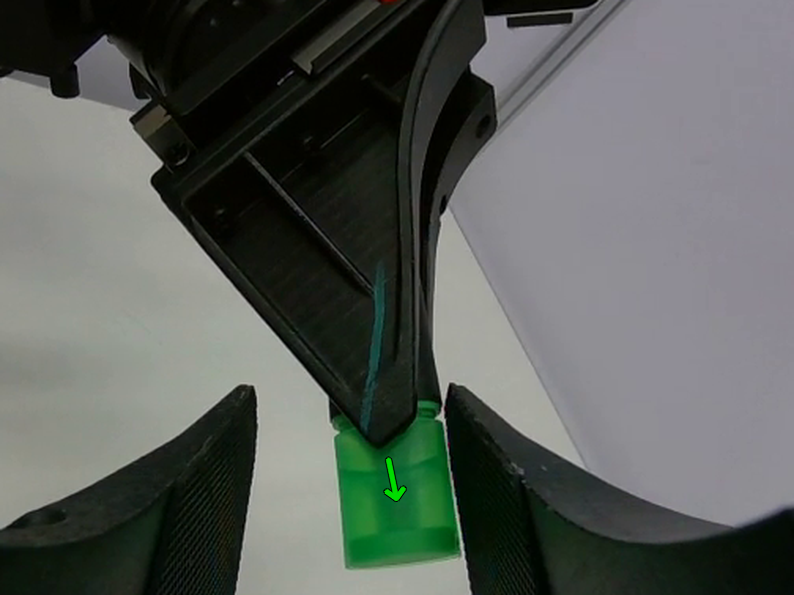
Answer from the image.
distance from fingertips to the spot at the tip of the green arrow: 2.6cm.
